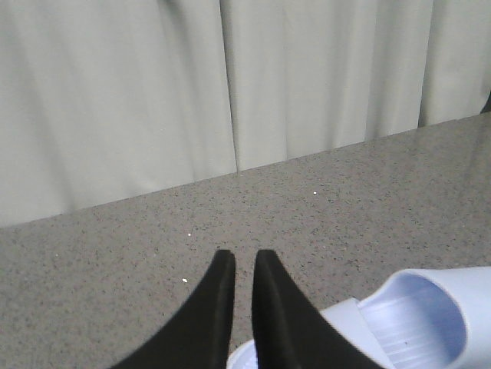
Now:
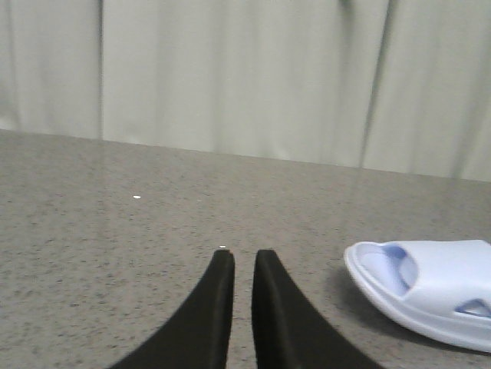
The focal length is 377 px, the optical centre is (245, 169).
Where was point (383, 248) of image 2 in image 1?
hidden
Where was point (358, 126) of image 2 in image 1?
[224, 132]
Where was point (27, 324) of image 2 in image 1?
out of view
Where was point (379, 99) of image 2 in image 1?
[237, 99]
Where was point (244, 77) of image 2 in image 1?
[70, 119]
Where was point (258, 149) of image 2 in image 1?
[120, 189]
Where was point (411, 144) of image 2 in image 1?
[282, 132]
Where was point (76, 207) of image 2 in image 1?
out of view
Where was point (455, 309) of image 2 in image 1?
out of view
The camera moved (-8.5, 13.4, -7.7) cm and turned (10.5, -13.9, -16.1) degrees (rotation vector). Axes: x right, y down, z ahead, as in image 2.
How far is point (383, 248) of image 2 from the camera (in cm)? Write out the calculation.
Match in image 1: hidden, so can't triangulate
Depth by eye ≈ 34.4 cm
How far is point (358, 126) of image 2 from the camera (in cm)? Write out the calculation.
Match in image 1: (224, 132)
Lens distortion: small
Without the rotation = (224, 132) rotated by (-10.5, 13.9, 16.1) degrees = (317, 209)
Disparity in y = 209 - 126 = 83 px
Pixels from centre = 209 - 169 = 40 px
Depth = (focal length * move down - pixels from centre * move ahead) / disparity = (377 * 13.4 - 40 * (-7.7)) / 83 = (5051.8 - (-308)) / 83 = 5359.8 / 83 = 64.6 cm
